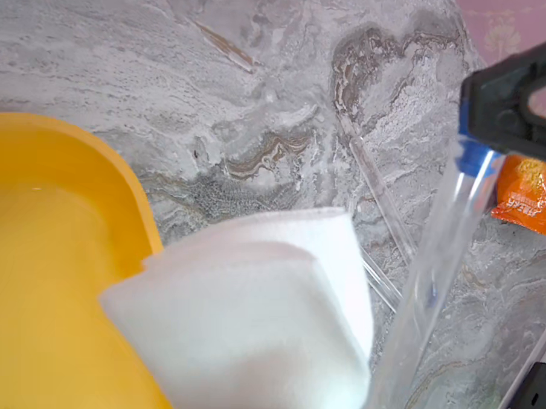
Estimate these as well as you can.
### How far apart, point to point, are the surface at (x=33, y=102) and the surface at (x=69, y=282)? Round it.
~0.10 meters.

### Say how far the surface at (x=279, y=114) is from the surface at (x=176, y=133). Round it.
~0.09 meters.

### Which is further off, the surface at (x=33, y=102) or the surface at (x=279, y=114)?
The surface at (x=279, y=114).

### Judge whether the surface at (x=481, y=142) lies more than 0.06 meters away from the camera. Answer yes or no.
Yes.

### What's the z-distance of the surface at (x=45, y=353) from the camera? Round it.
~0.23 meters.

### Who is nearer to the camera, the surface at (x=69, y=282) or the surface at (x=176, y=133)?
The surface at (x=69, y=282).

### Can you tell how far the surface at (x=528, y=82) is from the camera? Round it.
~0.10 meters.

